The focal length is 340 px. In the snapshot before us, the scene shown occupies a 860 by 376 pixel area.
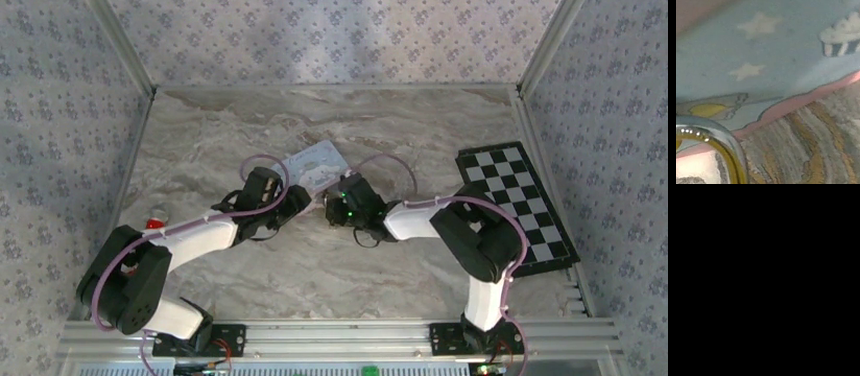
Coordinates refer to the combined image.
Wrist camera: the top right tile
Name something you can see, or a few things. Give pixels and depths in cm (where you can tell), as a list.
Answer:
- silver shackle [691,132]: 7.2 cm
- pale blue cartoon tin [774,16]

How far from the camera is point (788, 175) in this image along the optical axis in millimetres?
97

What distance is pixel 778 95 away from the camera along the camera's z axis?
0.288ft

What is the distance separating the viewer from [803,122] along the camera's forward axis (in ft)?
0.321

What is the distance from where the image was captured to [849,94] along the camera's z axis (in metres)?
0.094

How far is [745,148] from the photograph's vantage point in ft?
0.343

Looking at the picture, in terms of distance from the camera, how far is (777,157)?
9.9cm

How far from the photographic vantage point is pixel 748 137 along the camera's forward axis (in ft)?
0.344

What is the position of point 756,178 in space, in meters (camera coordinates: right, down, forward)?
(-0.004, 0.026, 0.101)

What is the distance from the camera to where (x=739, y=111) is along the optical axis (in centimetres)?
9.0
